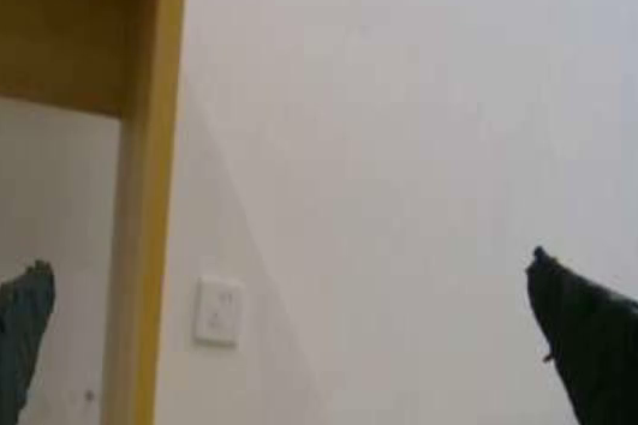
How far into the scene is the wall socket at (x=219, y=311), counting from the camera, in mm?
1110
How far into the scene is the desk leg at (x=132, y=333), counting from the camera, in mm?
620
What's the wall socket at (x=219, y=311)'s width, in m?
0.091
